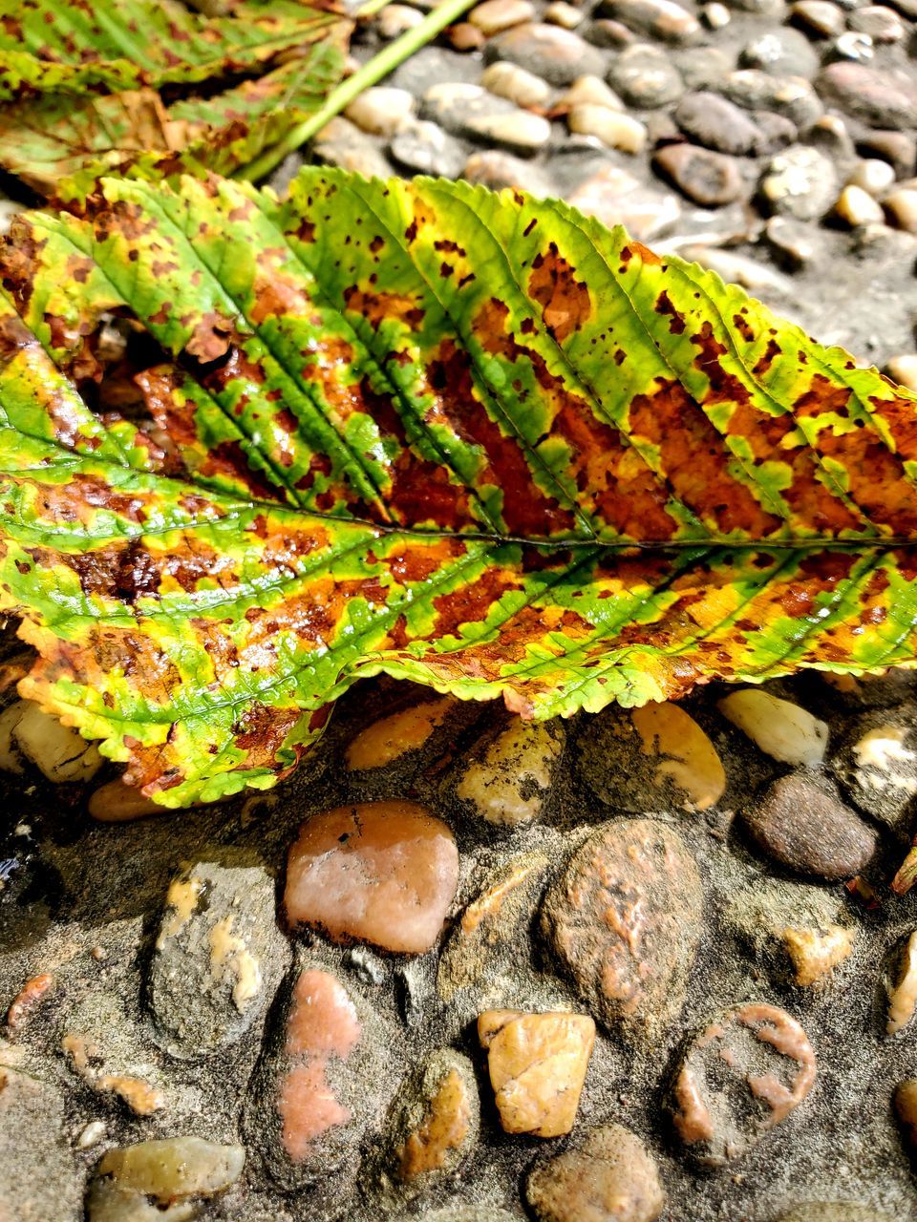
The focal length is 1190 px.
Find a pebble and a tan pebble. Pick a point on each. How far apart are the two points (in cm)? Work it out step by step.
Pebble: pixel (628, 924), depth ≈ 14.1 cm
Tan pebble: pixel (373, 875), depth ≈ 14.5 cm
Gap in the image plane ≈ 3.1 cm
Depth gap = 14.5 − 14.1 = 0.4 cm
Straight-line distance = √(gap in the image plane² + depth gap²) = √(3.1² + 0.4²) = 3.1 cm
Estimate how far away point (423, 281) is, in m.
0.142
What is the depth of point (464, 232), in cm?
13.9
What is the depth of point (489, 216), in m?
0.138
